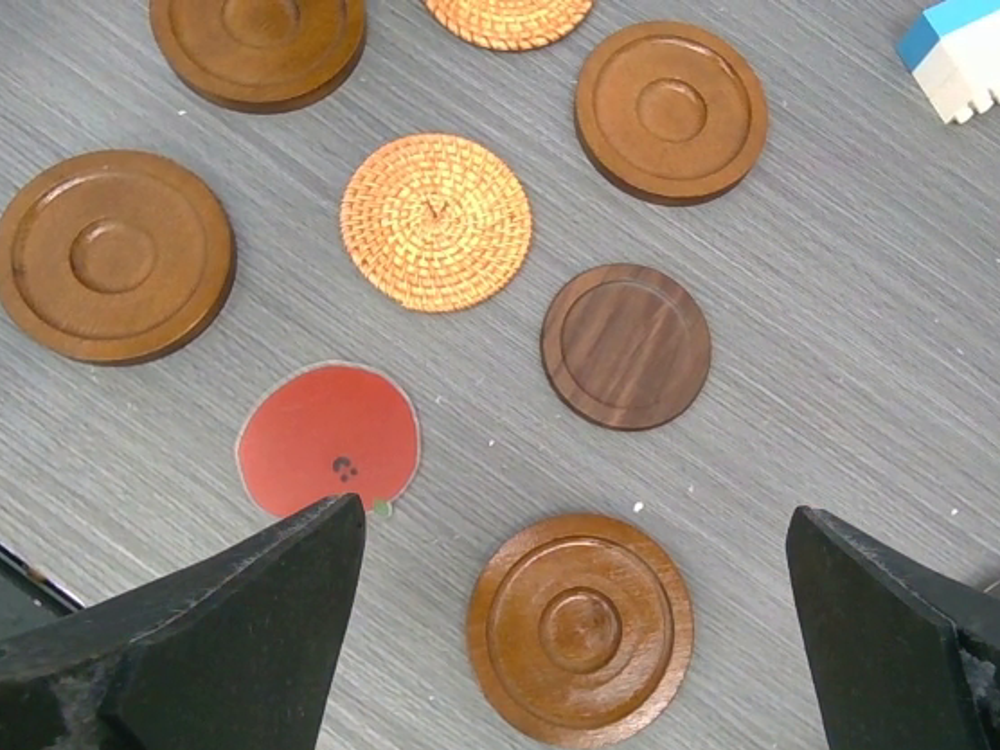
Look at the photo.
is the dark brown round wooden coaster at 625,328 within 200 mm of the gripper fingertips, measured straight-line? Return JSON.
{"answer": false}
Which way along the image's horizontal axis does the dark brown round wooden coaster at 625,328 need to go to meet the woven straw coaster at 434,205? Reply with left or right. Return JSON.
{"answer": "left"}
From the woven straw coaster at 434,205, which vertical direction in the image leads to the dark brown round wooden coaster at 625,328? Say up or down. Return JSON.
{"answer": "down"}
Which direction on screen, down or up, brings the large brown coaster at 581,625 to the woven straw coaster at 434,205? Return JSON.
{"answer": "up"}
